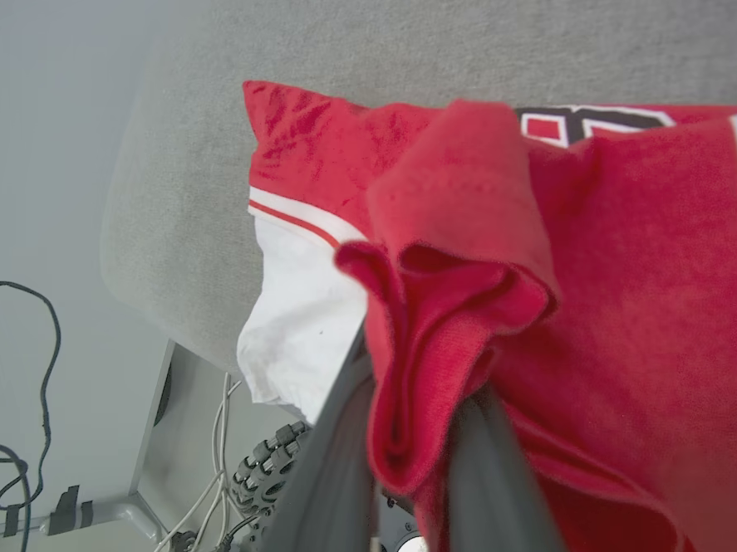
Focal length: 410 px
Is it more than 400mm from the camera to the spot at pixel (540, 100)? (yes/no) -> no
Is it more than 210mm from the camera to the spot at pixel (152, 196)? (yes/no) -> yes
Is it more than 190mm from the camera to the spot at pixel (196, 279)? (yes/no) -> yes
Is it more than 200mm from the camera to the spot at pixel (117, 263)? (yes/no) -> yes
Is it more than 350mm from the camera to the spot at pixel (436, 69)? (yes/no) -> no
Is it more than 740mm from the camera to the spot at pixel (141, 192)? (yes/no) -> no
